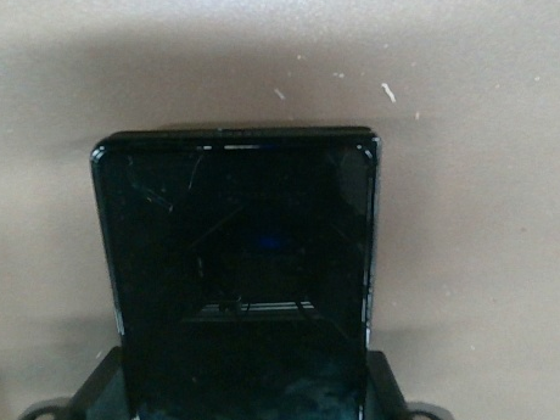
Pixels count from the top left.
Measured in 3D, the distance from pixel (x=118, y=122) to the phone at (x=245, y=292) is 58 mm.
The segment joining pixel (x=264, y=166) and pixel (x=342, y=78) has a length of 33 mm.
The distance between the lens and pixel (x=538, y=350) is 158 mm.
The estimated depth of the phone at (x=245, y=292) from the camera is 130 mm.
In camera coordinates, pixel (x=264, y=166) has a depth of 117 mm.
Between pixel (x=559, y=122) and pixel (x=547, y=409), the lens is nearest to pixel (x=559, y=122).
